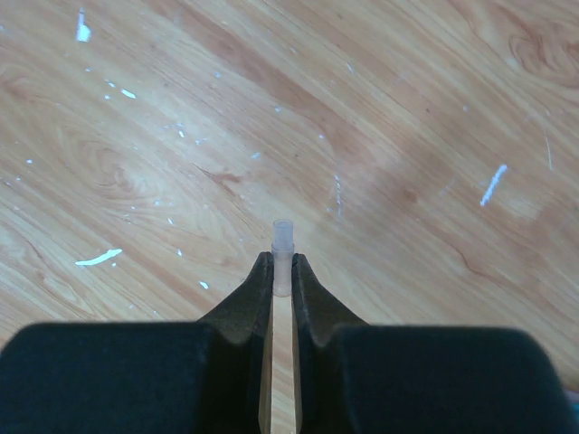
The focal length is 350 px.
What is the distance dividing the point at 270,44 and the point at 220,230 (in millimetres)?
112

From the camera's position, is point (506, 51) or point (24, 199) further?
point (24, 199)

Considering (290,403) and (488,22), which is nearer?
(488,22)

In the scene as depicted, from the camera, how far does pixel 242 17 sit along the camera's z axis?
0.19 m

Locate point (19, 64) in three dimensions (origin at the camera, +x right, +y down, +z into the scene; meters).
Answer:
(-0.158, -0.089, 0.205)

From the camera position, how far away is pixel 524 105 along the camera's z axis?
0.635ft

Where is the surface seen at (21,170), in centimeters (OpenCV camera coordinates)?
(-16.8, -2.8, 22.0)

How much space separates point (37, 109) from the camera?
0.692 feet

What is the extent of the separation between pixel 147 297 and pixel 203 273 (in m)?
0.04

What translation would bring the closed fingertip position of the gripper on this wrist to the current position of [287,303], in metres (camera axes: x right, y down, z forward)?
(0.007, 0.038, 0.080)

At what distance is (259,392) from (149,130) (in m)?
0.19

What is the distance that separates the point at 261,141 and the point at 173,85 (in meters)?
0.06

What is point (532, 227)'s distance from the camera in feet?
0.68

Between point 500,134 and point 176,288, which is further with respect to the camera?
point 176,288

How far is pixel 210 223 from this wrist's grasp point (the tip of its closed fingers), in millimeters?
83

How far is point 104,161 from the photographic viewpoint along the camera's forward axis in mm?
215

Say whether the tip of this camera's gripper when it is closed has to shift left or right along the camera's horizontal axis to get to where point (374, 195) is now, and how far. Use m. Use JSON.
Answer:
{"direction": "right", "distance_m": 0.059}

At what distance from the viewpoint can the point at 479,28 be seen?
0.612 ft

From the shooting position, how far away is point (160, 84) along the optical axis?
0.666ft

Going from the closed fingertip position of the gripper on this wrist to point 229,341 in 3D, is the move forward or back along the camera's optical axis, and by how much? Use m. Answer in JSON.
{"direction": "back", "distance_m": 0.108}

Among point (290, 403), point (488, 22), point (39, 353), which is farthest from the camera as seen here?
point (290, 403)

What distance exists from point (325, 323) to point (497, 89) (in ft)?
0.60

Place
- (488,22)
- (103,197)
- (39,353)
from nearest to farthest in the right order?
(39,353) < (488,22) < (103,197)

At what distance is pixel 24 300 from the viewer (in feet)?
0.79

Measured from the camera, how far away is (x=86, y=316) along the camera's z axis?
240mm

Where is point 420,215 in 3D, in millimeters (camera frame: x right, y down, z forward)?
(80, 1, 211)

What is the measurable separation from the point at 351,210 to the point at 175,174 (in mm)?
109
